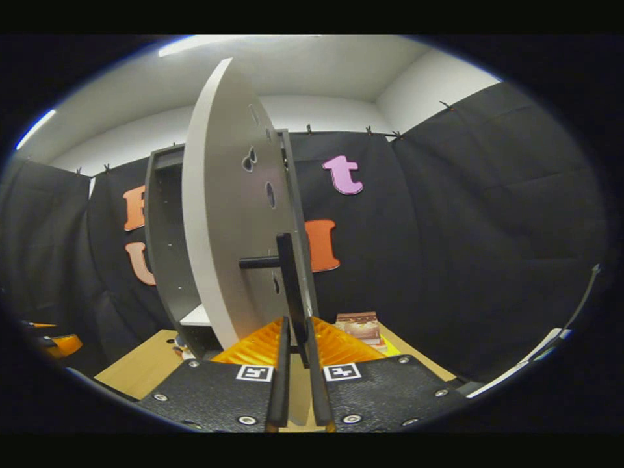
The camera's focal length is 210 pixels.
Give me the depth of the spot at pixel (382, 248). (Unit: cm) 99 centimeters
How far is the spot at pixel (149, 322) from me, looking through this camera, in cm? 81 centimeters
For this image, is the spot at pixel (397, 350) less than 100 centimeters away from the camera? yep
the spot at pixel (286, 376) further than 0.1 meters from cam nope
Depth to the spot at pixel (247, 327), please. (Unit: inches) 4 inches
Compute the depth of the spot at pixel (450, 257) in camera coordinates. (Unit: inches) 35 inches
